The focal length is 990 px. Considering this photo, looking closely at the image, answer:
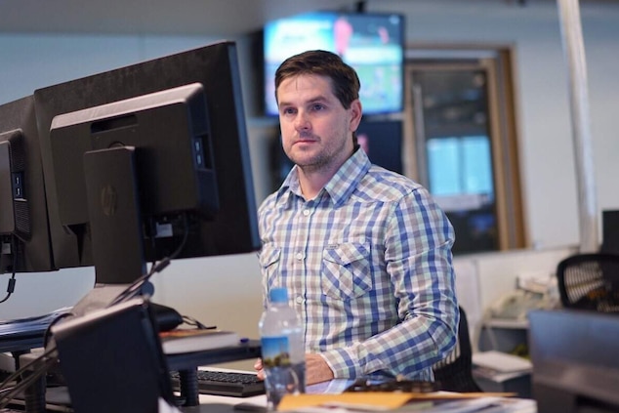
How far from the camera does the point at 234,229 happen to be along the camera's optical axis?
1.56m

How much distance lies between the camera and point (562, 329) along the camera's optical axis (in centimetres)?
105

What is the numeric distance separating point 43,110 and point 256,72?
12.7 feet

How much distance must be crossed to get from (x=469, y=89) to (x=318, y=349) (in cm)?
517

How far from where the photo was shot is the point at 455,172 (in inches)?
273

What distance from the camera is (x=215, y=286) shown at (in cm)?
536

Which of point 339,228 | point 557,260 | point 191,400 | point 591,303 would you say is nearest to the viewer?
point 191,400

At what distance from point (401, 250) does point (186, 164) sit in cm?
72

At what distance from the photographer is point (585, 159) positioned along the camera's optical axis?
5.24 metres

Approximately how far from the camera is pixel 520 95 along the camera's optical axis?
7.11 meters

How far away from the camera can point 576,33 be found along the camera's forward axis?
5.22 metres

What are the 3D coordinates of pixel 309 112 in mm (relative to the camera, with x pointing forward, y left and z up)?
(2270, 1, 215)

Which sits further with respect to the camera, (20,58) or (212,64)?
(20,58)

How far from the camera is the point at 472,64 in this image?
23.3 feet

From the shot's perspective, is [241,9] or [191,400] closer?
[191,400]

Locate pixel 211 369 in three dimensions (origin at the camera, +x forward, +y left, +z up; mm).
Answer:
(2548, 253, -420)

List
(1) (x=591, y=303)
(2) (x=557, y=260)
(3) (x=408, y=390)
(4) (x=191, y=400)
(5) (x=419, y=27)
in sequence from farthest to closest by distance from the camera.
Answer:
(5) (x=419, y=27) → (2) (x=557, y=260) → (1) (x=591, y=303) → (4) (x=191, y=400) → (3) (x=408, y=390)

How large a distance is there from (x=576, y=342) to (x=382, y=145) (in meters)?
5.02

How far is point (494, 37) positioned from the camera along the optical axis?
23.1 ft

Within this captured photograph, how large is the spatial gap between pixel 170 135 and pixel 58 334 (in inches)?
14.3

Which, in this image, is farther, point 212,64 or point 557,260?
point 557,260

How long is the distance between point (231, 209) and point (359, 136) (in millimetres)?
4441

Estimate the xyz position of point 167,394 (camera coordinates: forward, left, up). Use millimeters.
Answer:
(1435, 206, -274)
